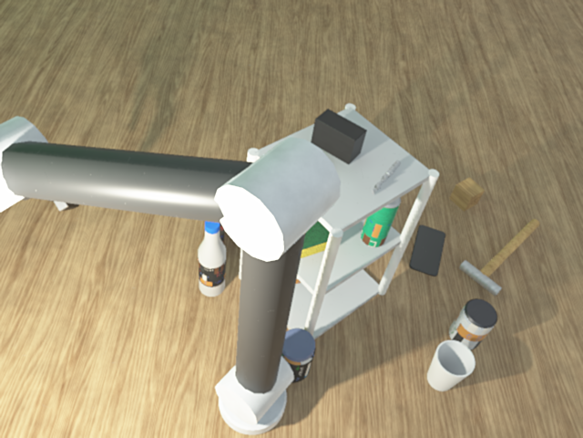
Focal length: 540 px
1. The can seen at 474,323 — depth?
About 1.17 meters.
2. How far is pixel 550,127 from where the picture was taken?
About 1.83 meters.
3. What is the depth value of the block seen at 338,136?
About 0.98 meters.
